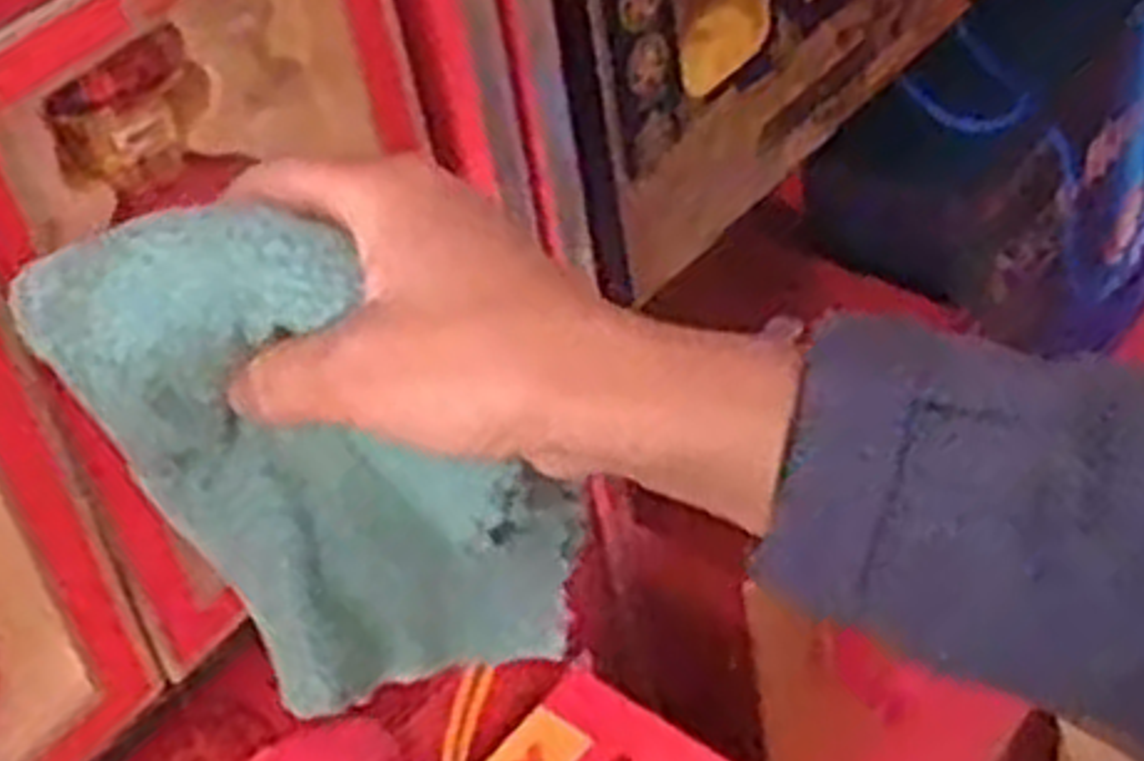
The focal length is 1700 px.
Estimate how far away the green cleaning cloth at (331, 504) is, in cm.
43.5
